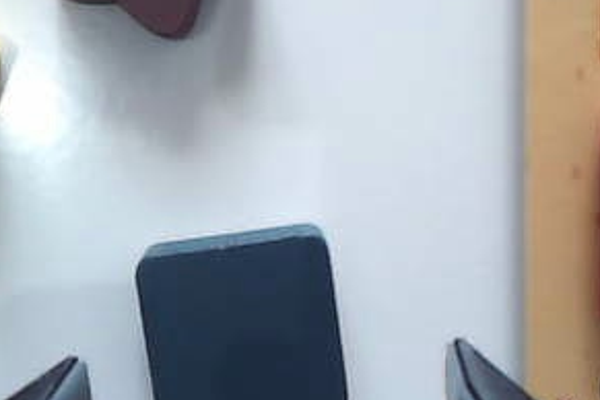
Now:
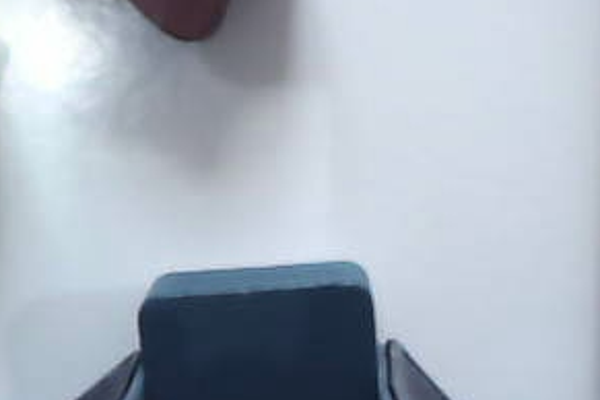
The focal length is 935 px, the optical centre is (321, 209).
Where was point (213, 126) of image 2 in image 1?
[188, 112]
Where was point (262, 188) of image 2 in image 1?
[229, 163]
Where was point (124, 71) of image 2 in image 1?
[114, 66]
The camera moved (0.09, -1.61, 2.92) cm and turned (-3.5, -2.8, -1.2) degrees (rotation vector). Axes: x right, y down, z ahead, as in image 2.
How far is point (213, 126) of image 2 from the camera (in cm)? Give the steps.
Match in image 1: (188, 112)
Lens distortion: small
Corrected for the turn = (188, 112) rotated by (3.5, 2.8, 1.2) degrees = (236, 52)
Parallax in y = 52 - 126 = -74 px
Pixels from centre = 52 - 209 = -157 px
Depth = (focal length * move down - pixels from centre * move ahead) / parallax = (935 * (-1.61) - (-157) * 2.92) / (-74) = (-1505.35 - (-458.44)) / (-74) = -1046.91 / (-74) = 14.1 cm
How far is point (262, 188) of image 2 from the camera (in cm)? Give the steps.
Match in image 1: (229, 163)
Lens distortion: small
Corrected for the turn = (229, 163) rotated by (3.5, 2.8, 1.2) degrees = (276, 104)
Parallax in y = 104 - 188 = -84 px
Pixels from centre = 104 - 209 = -105 px
Depth = (focal length * move down - pixels from centre * move ahead) / parallax = (935 * (-1.61) - (-105) * 2.92) / (-84) = (-1505.35 - (-306.6)) / (-84) = -1198.75 / (-84) = 14.3 cm
